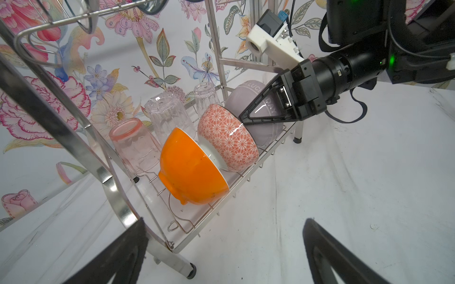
- the round grey-white bowl at (266,134) horizontal side vs hand: Right.
- nearest to tool tip (the orange bowl at (192,172) vs the pink bowl at (228,137)): The orange bowl.
- gripper approach offset of the round grey-white bowl at (266,134): 0.171 m.
- tool tip to the grey bowl at (236,98): 0.207 m.
